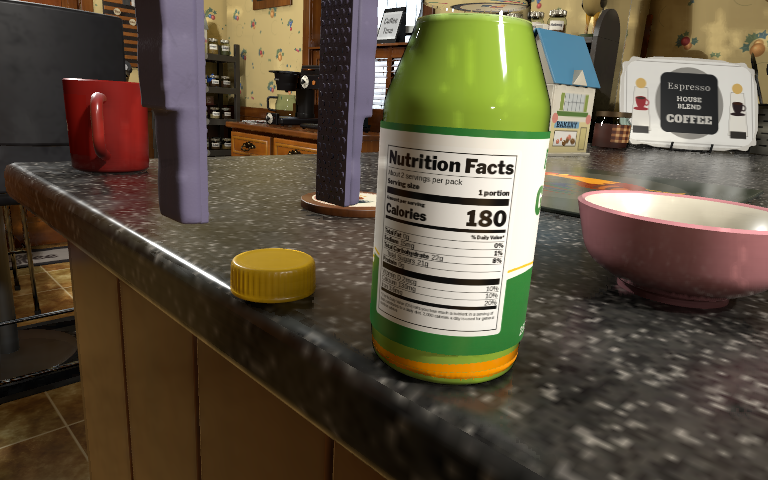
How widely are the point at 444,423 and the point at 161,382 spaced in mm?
345

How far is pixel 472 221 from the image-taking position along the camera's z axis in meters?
0.160

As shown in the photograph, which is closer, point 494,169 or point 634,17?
point 494,169

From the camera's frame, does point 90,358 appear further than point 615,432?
Yes

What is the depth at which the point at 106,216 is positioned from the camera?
1.264ft

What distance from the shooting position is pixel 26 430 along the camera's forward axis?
1.568 m

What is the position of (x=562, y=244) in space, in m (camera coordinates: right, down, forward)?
(0.128, 0.003, 0.378)

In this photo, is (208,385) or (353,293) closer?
(353,293)

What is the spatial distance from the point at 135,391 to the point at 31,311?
7.678 feet

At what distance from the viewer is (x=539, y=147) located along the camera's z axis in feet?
0.536

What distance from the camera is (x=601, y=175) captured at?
0.788m

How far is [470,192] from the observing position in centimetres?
15.8

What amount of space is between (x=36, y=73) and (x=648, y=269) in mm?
1319

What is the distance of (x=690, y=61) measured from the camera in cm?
165.4

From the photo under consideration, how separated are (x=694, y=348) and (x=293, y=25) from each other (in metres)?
3.415

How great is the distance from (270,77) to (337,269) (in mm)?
3487

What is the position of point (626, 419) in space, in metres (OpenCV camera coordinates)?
(0.075, 0.056, 0.164)

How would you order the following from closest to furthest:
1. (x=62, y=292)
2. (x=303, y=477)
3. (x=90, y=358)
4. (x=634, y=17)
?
(x=303, y=477), (x=90, y=358), (x=634, y=17), (x=62, y=292)

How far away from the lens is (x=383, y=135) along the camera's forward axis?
173mm

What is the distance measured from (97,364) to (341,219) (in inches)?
13.70

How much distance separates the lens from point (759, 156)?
5.284 feet

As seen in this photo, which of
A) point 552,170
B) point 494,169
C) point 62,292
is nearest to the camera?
point 494,169

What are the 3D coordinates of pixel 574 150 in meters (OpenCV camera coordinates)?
(0.428, -0.201, 1.189)
